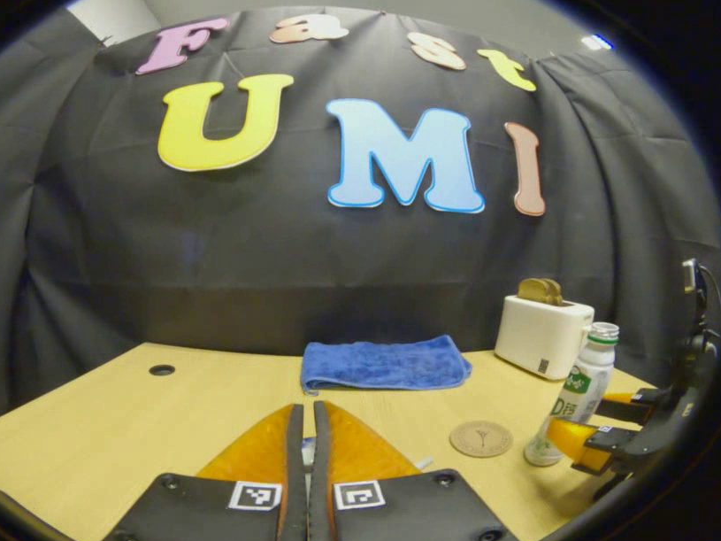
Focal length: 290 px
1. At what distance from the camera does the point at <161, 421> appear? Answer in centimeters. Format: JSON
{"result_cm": 29.0}
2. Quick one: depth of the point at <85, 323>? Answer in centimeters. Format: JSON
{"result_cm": 49.0}
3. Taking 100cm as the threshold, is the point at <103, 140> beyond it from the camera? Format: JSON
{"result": false}
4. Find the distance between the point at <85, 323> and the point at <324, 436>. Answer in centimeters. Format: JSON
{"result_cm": 82.6}
